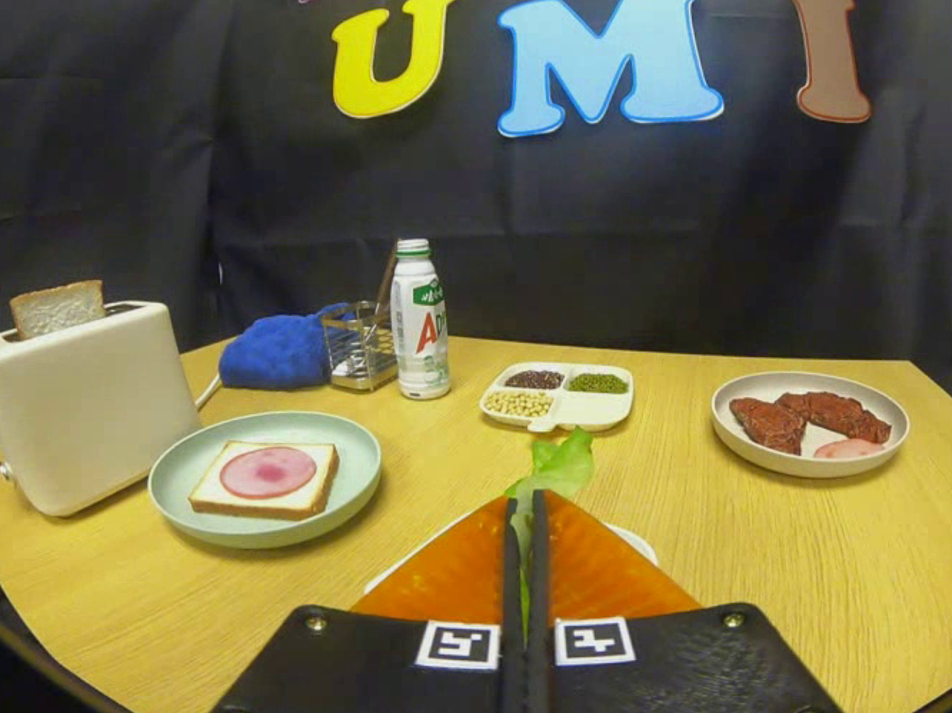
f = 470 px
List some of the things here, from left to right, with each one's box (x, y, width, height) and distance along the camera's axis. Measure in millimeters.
- white plate: [149, 412, 233, 137]; 282 mm
- bread slice: [189, 442, 150, 78]; 270 mm
- blue cloth: [219, 304, 124, 86]; 555 mm
- pink ham slice: [220, 447, 97, 52]; 321 mm
- metal wire basket: [320, 300, 77, 92]; 566 mm
- white bottle: [390, 239, 60, 161]; 512 mm
- white divided tray: [480, 362, 155, 71]; 471 mm
- white plate: [710, 372, 199, 105]; 485 mm
- brown cooked meat: [729, 397, 77, 59]; 387 mm
- brown cooked meat: [776, 392, 115, 52]; 384 mm

